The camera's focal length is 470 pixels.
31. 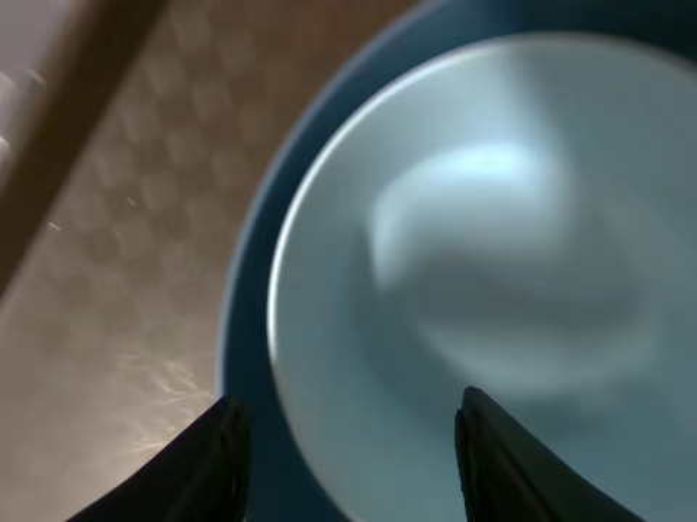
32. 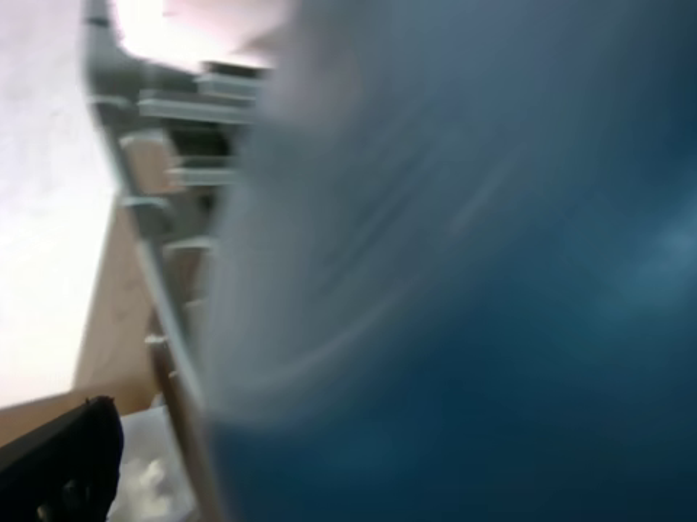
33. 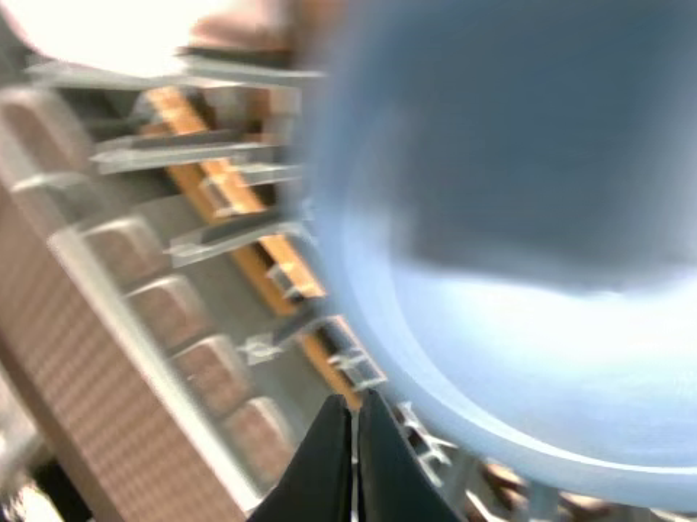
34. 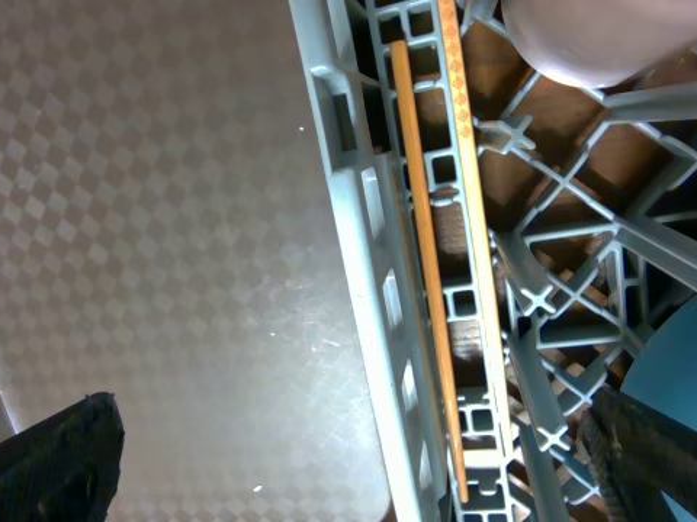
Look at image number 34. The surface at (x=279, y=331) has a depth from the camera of 28.1 cm.
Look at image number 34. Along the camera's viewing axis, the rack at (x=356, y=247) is 15.3 cm out.
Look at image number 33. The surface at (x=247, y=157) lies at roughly 27.5 cm from the camera.
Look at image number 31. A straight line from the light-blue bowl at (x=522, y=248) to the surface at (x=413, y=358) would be 4.8 cm long.
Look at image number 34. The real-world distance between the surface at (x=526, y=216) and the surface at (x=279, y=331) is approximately 15.2 cm.
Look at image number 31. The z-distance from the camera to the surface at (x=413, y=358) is 14.4 cm.
